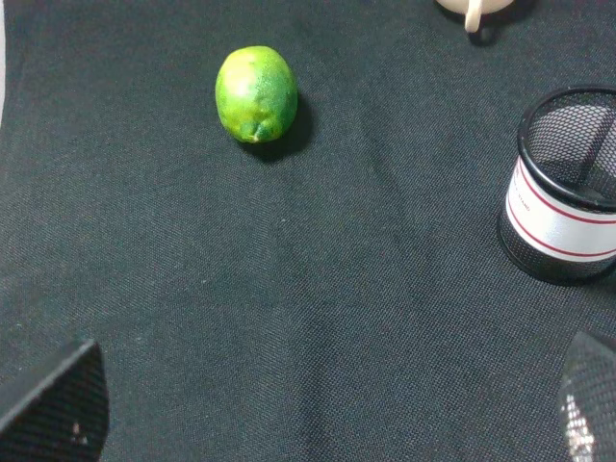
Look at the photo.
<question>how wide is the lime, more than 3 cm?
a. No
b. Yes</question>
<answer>b.</answer>
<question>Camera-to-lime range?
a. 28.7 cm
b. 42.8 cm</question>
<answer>b.</answer>
